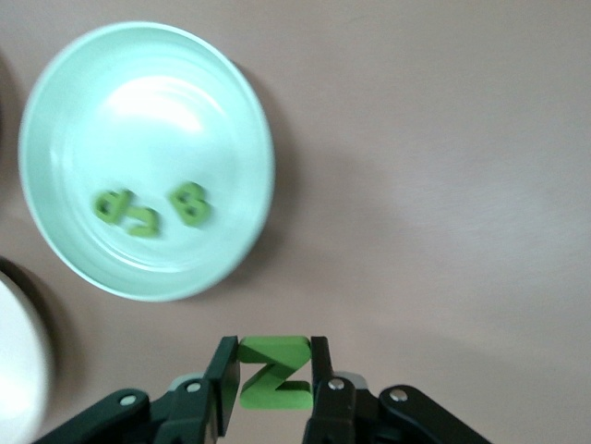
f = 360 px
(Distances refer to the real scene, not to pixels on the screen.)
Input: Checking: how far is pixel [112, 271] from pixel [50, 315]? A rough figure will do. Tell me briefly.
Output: The estimated distance from pixel [50, 315] to pixel [112, 271] is 9cm.
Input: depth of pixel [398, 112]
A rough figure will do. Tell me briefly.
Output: Pixel [398, 112] is at a depth of 25cm.
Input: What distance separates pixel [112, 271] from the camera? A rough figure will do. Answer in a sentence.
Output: Relative to the camera, pixel [112, 271] sits at a depth of 28cm.
